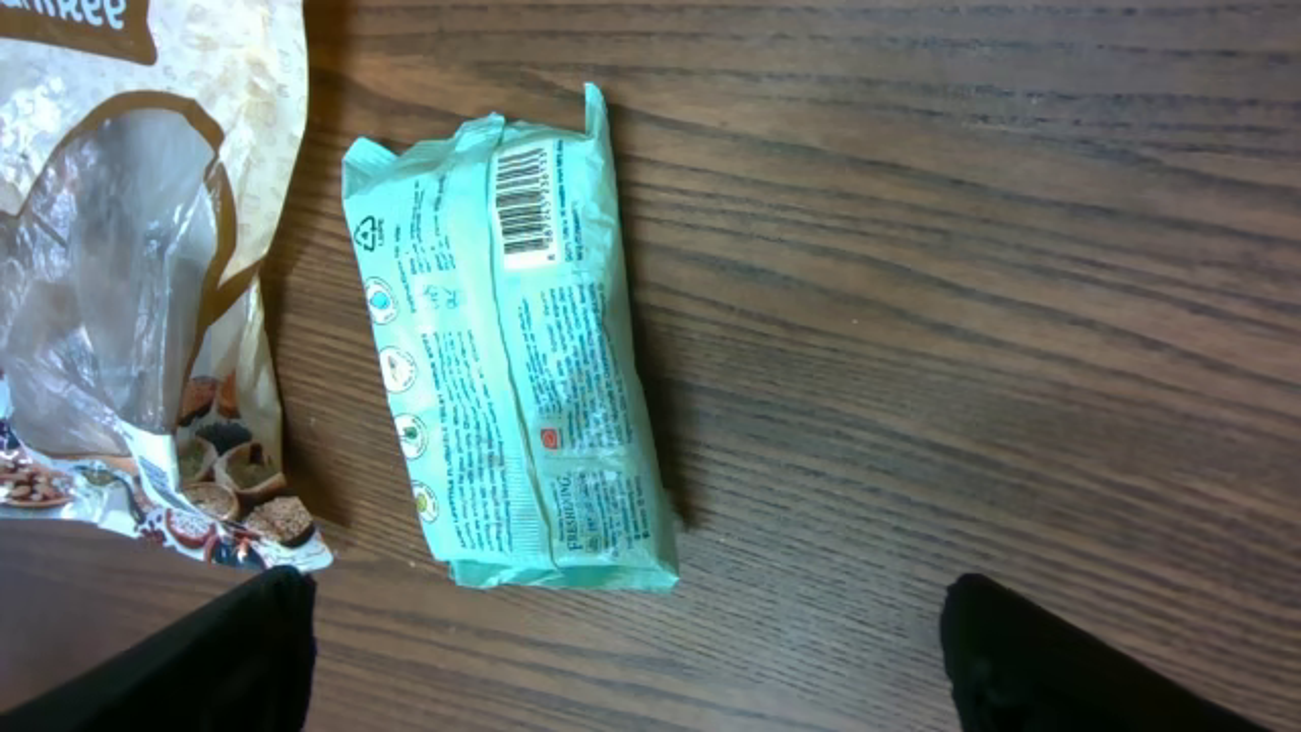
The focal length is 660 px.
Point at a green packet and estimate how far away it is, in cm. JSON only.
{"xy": [480, 212], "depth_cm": 15.7}
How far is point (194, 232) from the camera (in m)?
0.183
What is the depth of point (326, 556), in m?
0.220
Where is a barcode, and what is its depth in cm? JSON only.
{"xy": [521, 202], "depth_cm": 15.3}
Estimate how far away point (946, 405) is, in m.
0.159
